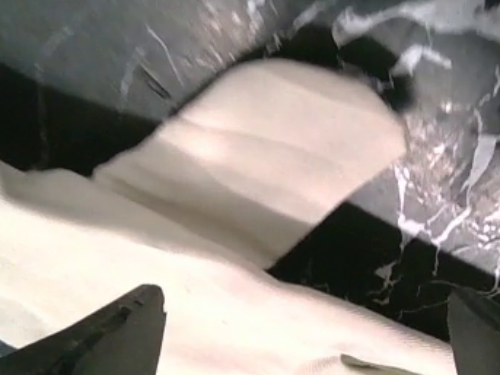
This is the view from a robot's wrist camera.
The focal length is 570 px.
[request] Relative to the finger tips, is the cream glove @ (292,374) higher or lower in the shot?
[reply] lower
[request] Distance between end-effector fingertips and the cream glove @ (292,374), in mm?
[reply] about 73 mm
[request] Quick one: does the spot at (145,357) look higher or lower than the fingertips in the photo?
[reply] lower
